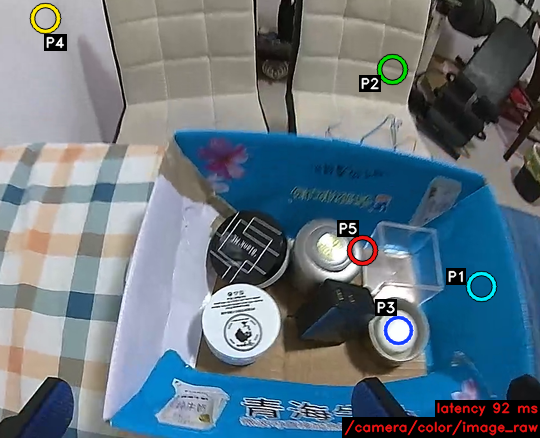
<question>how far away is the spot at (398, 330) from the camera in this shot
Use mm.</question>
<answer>~303 millimetres</answer>
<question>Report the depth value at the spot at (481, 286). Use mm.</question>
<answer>~291 millimetres</answer>
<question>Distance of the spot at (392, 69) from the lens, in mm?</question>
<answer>~953 millimetres</answer>
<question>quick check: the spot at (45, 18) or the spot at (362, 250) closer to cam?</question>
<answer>the spot at (362, 250)</answer>
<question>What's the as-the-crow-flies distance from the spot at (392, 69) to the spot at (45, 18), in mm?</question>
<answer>~985 millimetres</answer>
